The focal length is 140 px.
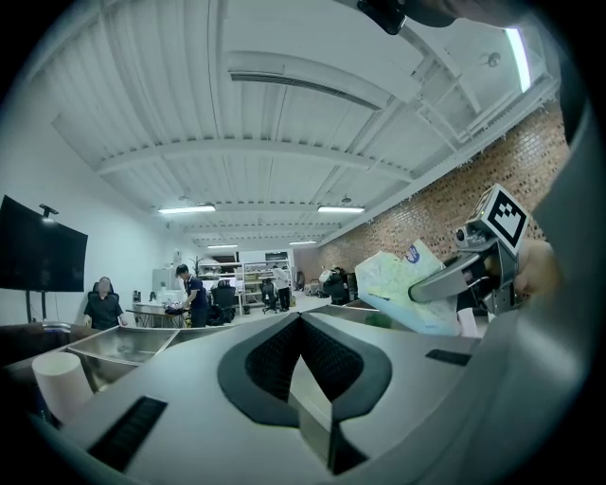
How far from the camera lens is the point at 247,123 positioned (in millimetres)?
1319

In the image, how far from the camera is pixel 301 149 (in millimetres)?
1671

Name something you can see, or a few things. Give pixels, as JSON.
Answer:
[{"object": "packet", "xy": [395, 283]}]

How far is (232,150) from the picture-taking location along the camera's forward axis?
144.9cm

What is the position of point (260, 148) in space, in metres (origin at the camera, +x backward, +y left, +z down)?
(-1.541, 0.522, -1.164)

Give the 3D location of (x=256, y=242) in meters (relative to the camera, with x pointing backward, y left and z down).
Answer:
(-4.938, 1.673, 0.021)

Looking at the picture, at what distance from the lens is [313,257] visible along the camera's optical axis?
5.861 meters

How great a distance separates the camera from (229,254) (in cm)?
488.5

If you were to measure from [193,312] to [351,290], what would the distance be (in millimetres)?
3482

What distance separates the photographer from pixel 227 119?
120.8 cm

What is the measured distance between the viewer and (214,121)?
1181mm

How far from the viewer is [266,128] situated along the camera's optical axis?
4.703 feet
